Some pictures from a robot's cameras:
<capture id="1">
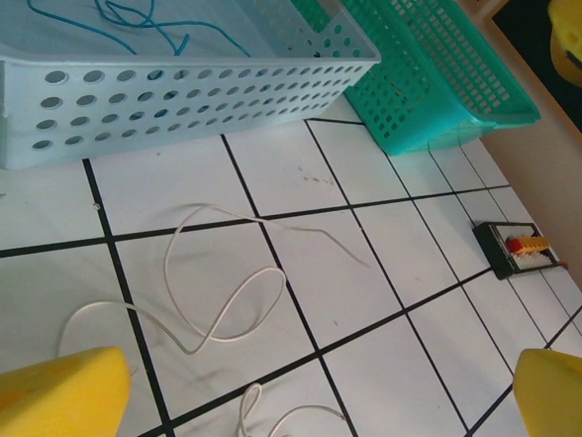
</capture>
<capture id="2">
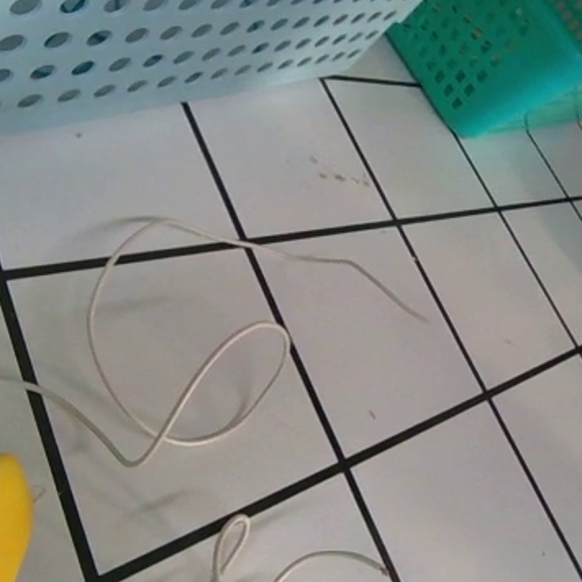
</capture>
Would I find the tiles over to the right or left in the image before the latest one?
Right.
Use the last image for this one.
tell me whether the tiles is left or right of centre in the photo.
Right.
